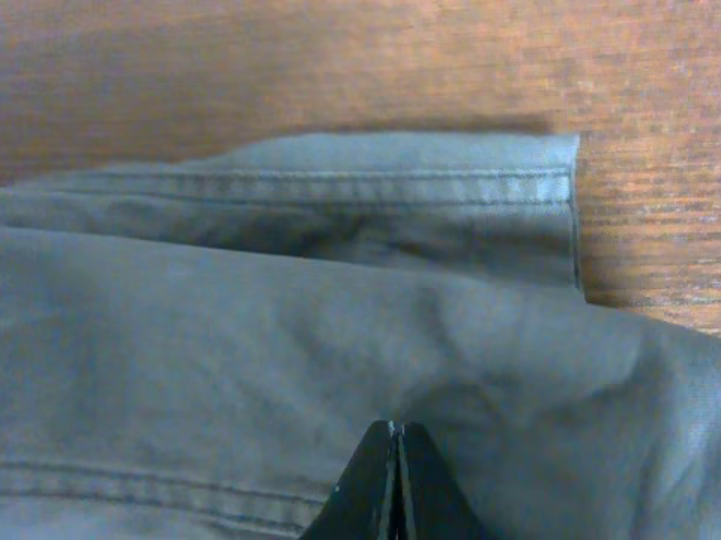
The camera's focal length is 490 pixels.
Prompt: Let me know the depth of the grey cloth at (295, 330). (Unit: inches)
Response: approximately 5.0 inches

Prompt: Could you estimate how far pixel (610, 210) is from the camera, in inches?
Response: approximately 4.8 inches

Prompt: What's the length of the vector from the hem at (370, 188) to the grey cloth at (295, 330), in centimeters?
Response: approximately 4.2 centimeters

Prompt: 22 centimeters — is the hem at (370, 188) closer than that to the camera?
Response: yep

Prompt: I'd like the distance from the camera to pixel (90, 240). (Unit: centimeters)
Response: approximately 14.8 centimeters

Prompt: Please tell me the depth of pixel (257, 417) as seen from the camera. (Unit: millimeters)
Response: approximately 130 millimeters

